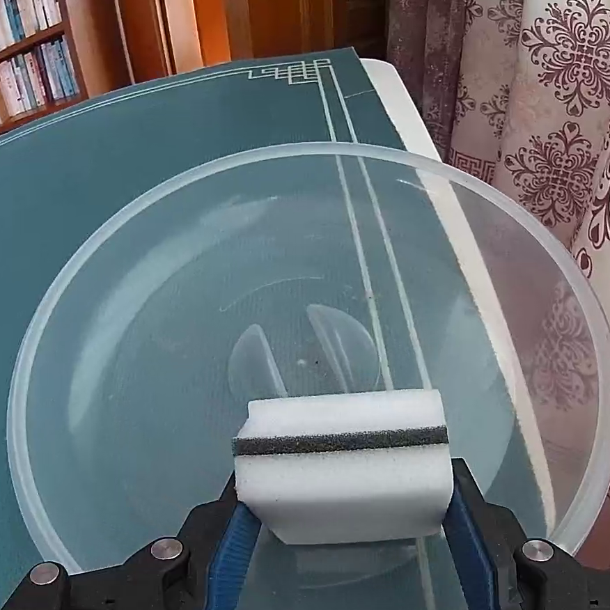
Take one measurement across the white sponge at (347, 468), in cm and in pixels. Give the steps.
True size ≈ 5.1 cm
Endpoints: (236, 476), (451, 461)
Size in the image = √((451 - 236)² + (476 - 461)²) = 216 px
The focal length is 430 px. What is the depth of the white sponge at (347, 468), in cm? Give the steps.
Depth = focal length · true size / size in the image = 430 · 5.1 / 216 = 10.2 cm
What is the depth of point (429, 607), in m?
0.12
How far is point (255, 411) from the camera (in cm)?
10.5
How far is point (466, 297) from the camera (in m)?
0.19
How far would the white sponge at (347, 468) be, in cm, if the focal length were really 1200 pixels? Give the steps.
Depth = focal length · true size / size in the image = 1200 · 5.1 / 216 = 28.3 cm
